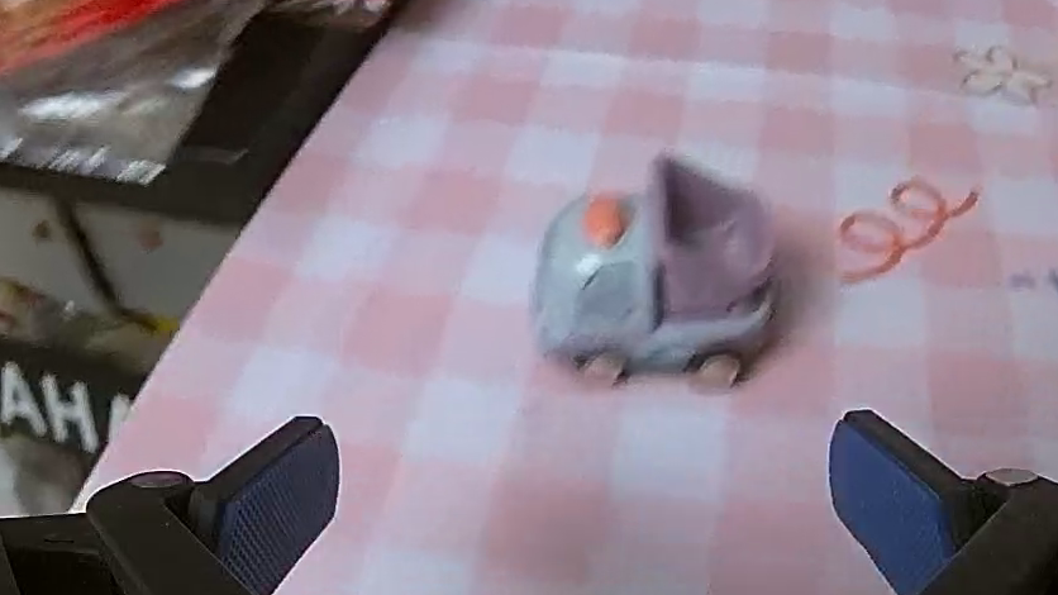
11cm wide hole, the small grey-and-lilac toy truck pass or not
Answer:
yep
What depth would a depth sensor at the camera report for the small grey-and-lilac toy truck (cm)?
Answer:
22.5cm
